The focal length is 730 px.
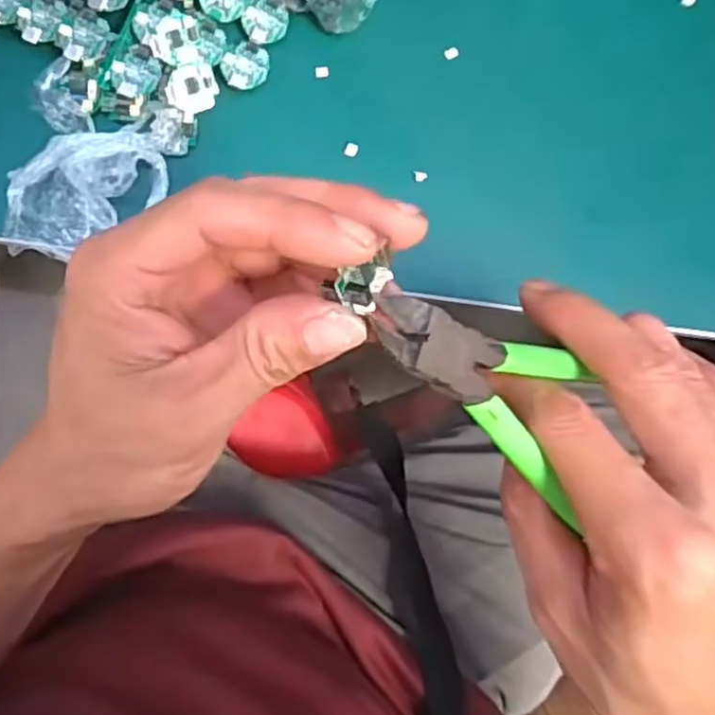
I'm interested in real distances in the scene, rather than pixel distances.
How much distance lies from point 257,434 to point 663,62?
1.310 feet

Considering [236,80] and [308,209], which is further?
[236,80]

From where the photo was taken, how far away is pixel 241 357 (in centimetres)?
21.2

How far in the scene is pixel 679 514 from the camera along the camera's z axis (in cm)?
22.8

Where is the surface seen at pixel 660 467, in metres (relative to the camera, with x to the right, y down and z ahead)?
(0.085, 0.029, 0.243)

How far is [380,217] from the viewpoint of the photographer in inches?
8.35

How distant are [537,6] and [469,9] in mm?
38

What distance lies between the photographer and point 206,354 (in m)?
0.215

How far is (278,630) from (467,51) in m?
0.325

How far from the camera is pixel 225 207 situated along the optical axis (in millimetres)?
191

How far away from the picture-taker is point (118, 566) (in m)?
0.425

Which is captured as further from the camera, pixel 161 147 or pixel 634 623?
pixel 161 147

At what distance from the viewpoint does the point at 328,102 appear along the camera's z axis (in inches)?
14.34

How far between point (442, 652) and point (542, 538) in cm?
24.7

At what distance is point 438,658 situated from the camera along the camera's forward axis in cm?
48.0

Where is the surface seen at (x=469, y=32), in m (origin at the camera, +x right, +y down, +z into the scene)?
(0.058, -0.173, 0.379)

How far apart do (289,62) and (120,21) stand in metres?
0.088

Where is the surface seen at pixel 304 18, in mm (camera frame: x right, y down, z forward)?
(-27, -174, 350)

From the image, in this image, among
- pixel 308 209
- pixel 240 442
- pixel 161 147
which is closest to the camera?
pixel 308 209

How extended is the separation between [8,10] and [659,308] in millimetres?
373

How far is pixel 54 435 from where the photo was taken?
0.726 ft

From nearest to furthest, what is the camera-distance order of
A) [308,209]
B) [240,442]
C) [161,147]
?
[308,209], [161,147], [240,442]

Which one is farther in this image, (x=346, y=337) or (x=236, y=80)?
(x=236, y=80)
